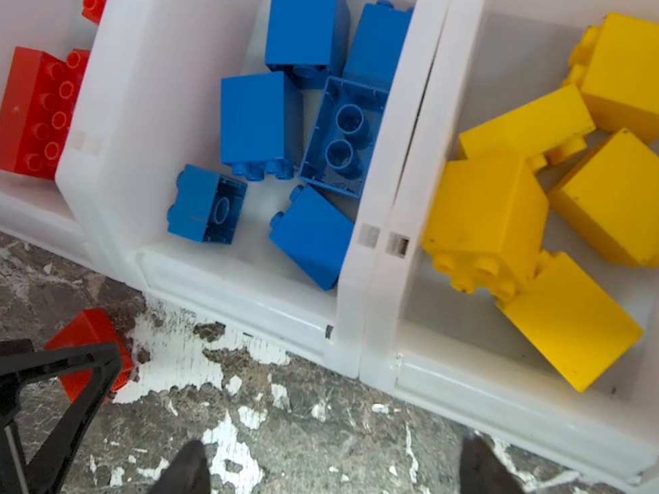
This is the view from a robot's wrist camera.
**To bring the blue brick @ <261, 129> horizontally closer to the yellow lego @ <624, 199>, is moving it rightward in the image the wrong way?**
no

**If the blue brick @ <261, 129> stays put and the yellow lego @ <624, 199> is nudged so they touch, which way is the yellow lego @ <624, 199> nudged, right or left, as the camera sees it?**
left

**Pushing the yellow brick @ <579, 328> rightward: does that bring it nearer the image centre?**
no

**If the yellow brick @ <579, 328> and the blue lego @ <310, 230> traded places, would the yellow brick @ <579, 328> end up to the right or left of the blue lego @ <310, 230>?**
left

